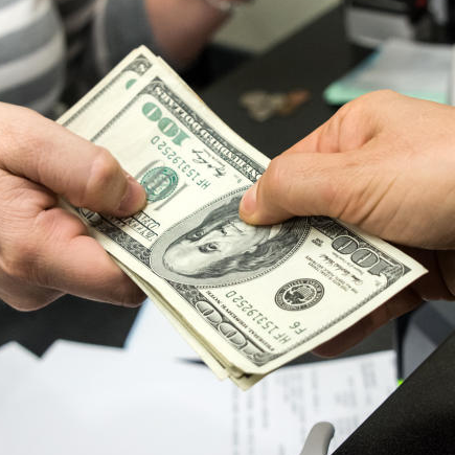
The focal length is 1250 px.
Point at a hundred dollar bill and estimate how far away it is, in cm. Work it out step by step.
Pixel: (209, 239)
Edge pixels: (87, 94), (325, 339)
Size in pixels = √((325 − 87)² + (339 − 94)²) = 342 px
Real size ≈ 12.0 cm
Depth = focal length × real size / size in pixels = 1250 × 12.0 / 342 = 43.9 cm
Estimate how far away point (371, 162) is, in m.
0.411
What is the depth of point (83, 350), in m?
0.533
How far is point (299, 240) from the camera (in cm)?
43.9
